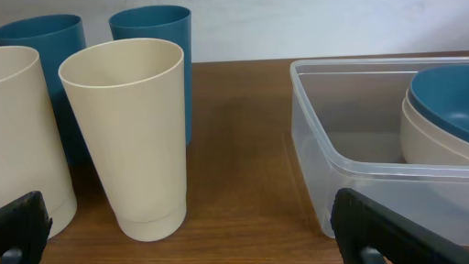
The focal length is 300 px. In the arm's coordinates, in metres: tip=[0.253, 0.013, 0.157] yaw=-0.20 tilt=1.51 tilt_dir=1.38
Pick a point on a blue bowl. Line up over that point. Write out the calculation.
Blue bowl: at (447, 87)
Spot straight below the gripper: below the picture
Gap right in the picture ~ 0.285 m
Gap up in the picture ~ 0.234 m
Picture right, in the arm's axes = (cos(yaw), sin(yaw)) = (cos(-0.20), sin(-0.20)) = (0.980, -0.199)
Picture up, in the arm's axes = (-sin(yaw), cos(yaw)) = (0.199, 0.980)
Move = gap right * picture right + gap up * picture up = 0.285 * (0.980, -0.199) + 0.234 * (0.199, 0.980) = (0.326, 0.173) m
Goal = tip + move = (0.253, 0.013) + (0.326, 0.173) = (0.579, 0.186) m
Length of the move = sqrt(0.326**2 + 0.173**2) = 0.369 m
Lined up before moving (within 0.02 m)? 0.369 >= 0.02, so no
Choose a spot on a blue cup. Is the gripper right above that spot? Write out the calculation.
Blue cup: at (50, 34)
Spot straight below the gripper: below the picture
Gap right in the picture ~ -0.136 m
Gap up in the picture ~ 0.210 m
Picture right, in the arm's axes = (cos(yaw), sin(yaw)) = (cos(-0.20), sin(-0.20)) = (0.980, -0.199)
Picture up, in the arm's axes = (-sin(yaw), cos(yaw)) = (0.199, 0.980)
Move = gap right * picture right + gap up * picture up = -0.136 * (0.980, -0.199) + 0.210 * (0.199, 0.980) = (-0.091, 0.233) m
Goal = tip + move = (0.253, 0.013) + (-0.091, 0.233) = (0.162, 0.246) m
Length of the move = sqrt((-0.091)**2 + 0.233**2) = 0.250 m
Lined up (within 0.02 m)? 0.250 >= 0.02, so no
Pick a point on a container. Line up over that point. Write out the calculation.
Container: at (350, 91)
Spot straight below the gripper: below the picture
Gap right in the picture ~ 0.186 m
Gap up in the picture ~ 0.255 m
Picture right, in the arm's axes = (cos(yaw), sin(yaw)) = (cos(-0.20), sin(-0.20)) = (0.980, -0.199)
Picture up, in the arm's axes = (-sin(yaw), cos(yaw)) = (0.199, 0.980)
Move = gap right * picture right + gap up * picture up = 0.186 * (0.980, -0.199) + 0.255 * (0.199, 0.980) = (0.233, 0.213) m
Goal = tip + move = (0.253, 0.013) + (0.233, 0.213) = (0.486, 0.226) m
Length of the move = sqrt(0.233**2 + 0.213**2) = 0.316 m
Lined up before moving (within 0.02 m)? 0.316 >= 0.02, so no
